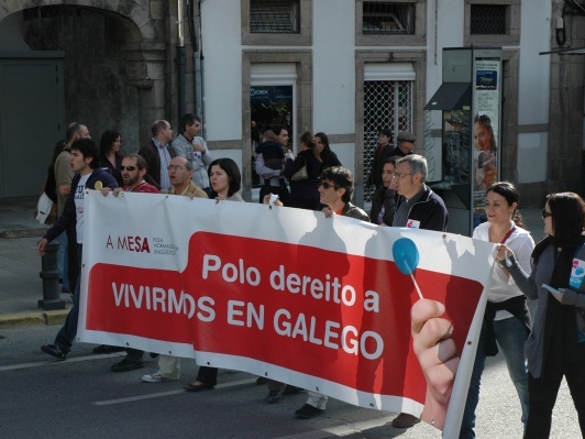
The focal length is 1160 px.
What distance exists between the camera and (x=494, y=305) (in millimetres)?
6714

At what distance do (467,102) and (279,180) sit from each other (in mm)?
2723

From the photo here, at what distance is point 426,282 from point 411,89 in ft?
44.7

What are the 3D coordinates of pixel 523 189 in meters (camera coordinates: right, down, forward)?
(4.27, -0.55, 21.43)

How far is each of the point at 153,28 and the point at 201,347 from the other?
1024cm

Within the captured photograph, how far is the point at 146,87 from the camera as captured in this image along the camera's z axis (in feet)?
57.6

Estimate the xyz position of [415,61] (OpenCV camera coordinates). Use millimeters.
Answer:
(2076, -2681, 19653)

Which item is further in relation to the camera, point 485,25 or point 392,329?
point 485,25

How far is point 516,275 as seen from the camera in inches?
245

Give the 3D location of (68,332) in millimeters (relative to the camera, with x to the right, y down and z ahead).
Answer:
(-1787, 905, 9256)

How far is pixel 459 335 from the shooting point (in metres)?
6.39

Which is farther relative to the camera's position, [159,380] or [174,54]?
[174,54]

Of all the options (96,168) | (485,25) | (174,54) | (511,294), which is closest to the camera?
(511,294)

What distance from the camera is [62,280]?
12.5 meters

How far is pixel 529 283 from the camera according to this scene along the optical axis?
6234 millimetres

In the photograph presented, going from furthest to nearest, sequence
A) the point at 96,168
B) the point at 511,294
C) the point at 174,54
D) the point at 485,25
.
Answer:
the point at 485,25 → the point at 174,54 → the point at 96,168 → the point at 511,294

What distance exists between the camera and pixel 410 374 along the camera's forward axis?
6.70m

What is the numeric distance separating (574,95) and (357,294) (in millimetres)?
15705

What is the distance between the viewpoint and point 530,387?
20.3ft

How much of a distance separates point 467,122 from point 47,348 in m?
8.01

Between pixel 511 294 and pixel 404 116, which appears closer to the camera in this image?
pixel 511 294

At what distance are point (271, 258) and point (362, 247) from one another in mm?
798

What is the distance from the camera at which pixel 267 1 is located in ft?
59.9
